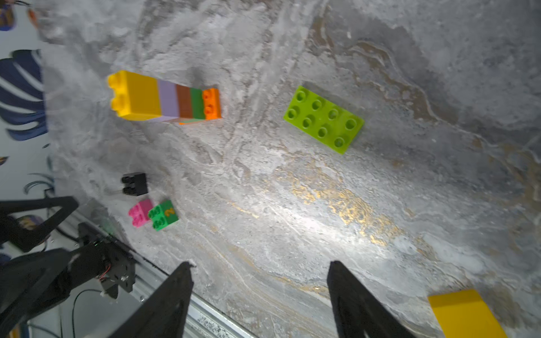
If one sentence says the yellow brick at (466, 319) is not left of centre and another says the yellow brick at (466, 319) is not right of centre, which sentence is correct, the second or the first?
The first

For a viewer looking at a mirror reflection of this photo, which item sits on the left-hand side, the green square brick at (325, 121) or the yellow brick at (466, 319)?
The yellow brick

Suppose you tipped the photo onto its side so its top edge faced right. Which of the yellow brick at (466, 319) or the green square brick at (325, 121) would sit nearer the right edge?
The green square brick

